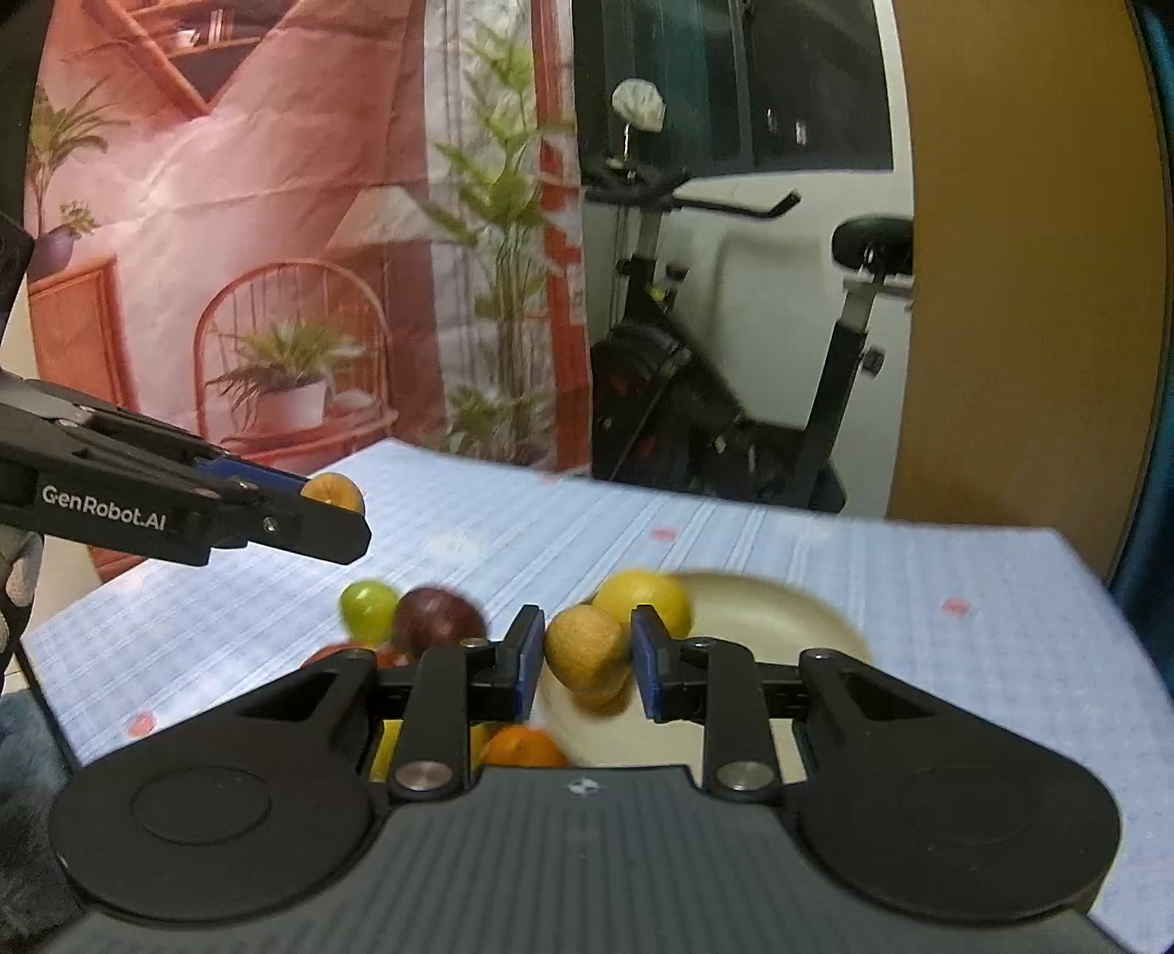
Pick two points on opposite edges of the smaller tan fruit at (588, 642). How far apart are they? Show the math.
Real span ≈ 2.4 cm
Endpoints: (580, 693), (595, 608)
Span in the image = √((595 − 580)² + (693 − 608)²) = 86 px
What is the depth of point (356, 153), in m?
0.879
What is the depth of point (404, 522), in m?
0.566
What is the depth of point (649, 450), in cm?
146.9
